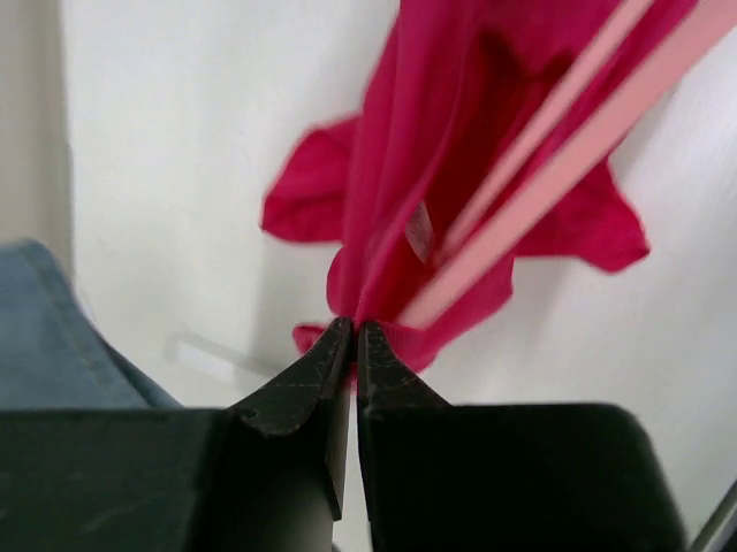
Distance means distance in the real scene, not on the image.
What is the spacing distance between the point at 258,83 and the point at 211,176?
0.335ft

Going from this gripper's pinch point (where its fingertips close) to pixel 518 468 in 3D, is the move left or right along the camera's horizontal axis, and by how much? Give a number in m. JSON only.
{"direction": "right", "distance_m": 0.016}

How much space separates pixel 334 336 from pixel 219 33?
38.3 centimetres

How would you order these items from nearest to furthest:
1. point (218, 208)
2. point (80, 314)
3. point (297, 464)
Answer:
point (297, 464) → point (80, 314) → point (218, 208)

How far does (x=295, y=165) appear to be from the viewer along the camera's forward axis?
1.288ft

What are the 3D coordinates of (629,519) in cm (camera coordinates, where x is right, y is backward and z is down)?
(1.6, -2.8, 1.5)

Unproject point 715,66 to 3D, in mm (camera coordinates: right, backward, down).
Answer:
(216, -280, -136)

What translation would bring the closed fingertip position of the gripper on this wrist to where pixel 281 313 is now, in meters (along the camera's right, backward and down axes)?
(-0.084, -0.299, 0.015)

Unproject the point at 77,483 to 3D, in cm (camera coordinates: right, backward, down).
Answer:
(-2.0, -3.0, 1.4)

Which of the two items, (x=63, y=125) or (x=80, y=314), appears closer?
(x=80, y=314)

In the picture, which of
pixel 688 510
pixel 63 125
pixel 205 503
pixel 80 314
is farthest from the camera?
pixel 63 125

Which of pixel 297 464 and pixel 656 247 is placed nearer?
pixel 297 464

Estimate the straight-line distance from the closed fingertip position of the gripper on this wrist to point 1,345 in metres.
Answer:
0.158

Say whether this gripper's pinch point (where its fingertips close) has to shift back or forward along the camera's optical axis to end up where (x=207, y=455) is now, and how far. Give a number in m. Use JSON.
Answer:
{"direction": "back", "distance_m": 0.114}

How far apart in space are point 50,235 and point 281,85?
0.365 meters

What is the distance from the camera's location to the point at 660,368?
33.6cm

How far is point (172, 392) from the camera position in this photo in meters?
0.535

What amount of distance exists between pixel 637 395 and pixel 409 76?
0.291 metres

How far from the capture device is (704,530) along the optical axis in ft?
1.163

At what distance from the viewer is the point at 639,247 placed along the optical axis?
1.035 feet

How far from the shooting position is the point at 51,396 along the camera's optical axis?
19.0cm

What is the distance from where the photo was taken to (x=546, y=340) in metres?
0.362

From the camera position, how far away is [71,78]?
0.477 m

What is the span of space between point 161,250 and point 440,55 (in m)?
0.360

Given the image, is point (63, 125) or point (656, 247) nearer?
point (656, 247)

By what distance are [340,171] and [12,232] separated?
1.320ft

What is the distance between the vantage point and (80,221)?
1.719ft
